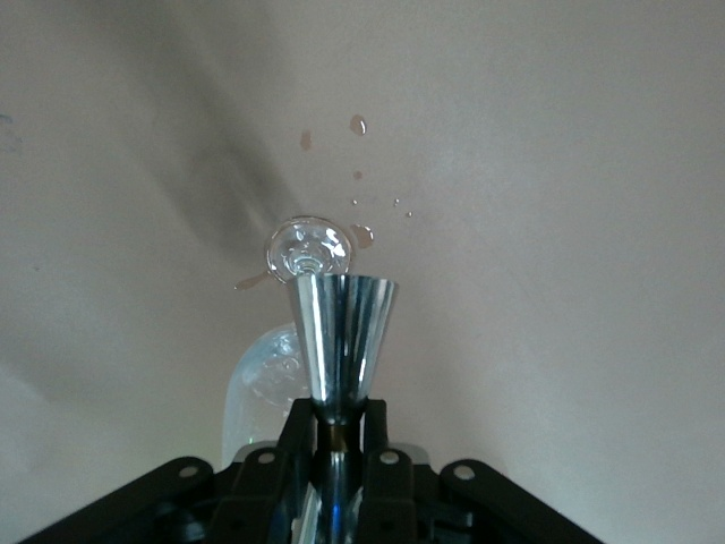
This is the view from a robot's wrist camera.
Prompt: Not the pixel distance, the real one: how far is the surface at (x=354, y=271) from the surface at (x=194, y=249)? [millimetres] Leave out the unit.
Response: 128

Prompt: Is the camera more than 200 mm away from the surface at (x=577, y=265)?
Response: Yes.

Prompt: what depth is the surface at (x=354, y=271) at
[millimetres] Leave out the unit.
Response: 365

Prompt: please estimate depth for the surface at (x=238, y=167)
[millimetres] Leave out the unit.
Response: 306

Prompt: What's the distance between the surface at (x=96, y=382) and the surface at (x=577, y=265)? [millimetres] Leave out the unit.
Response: 461

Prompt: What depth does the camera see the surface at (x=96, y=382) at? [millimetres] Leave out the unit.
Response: 426

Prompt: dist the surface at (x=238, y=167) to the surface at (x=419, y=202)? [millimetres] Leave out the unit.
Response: 133

